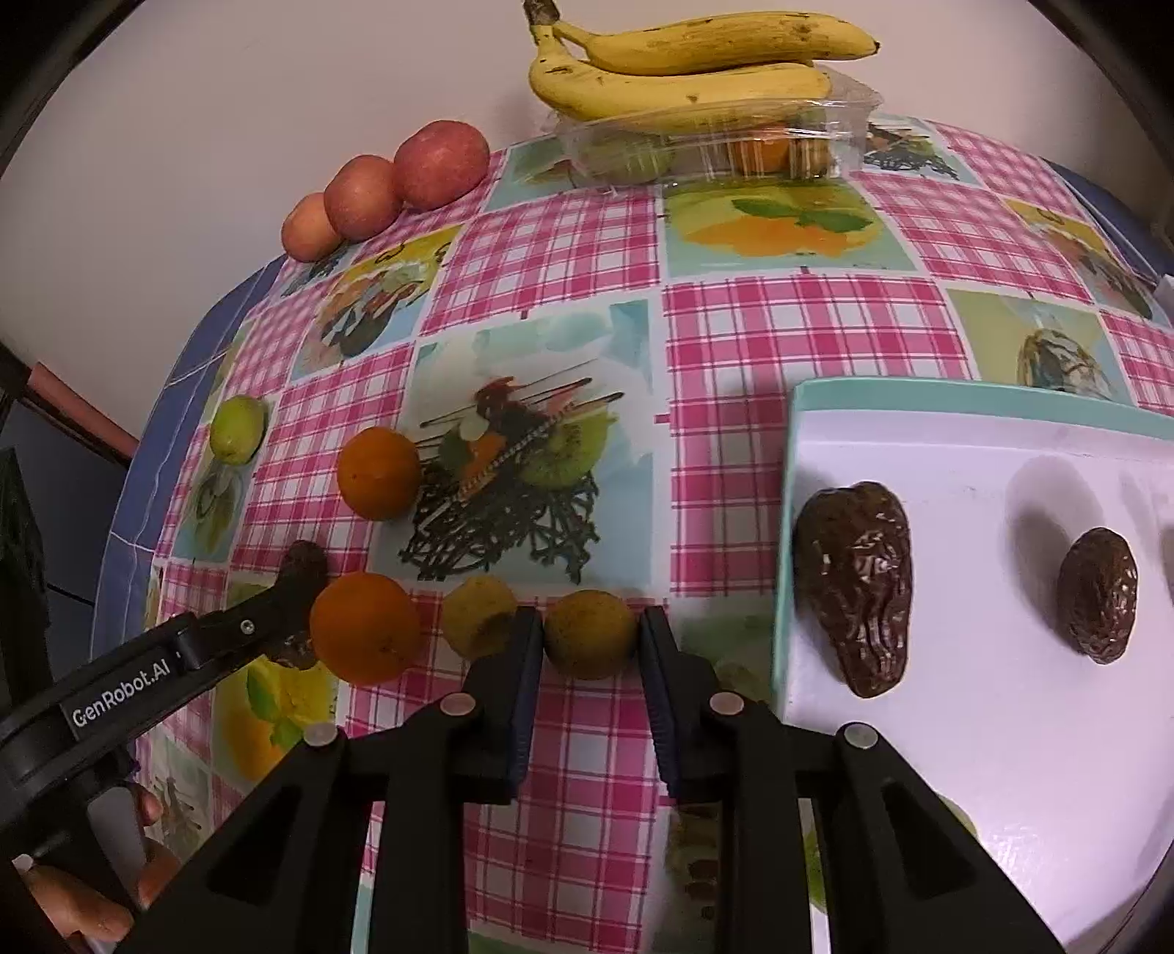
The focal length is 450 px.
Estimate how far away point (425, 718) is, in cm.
7.3
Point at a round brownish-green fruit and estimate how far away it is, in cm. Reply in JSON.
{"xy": [588, 624], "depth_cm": 11.5}
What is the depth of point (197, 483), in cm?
26.2
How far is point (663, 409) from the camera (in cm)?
15.7
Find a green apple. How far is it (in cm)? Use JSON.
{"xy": [238, 425], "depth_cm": 21.7}
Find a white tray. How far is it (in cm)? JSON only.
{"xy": [972, 485], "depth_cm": 10.9}
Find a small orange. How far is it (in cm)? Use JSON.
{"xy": [376, 461], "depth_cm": 15.6}
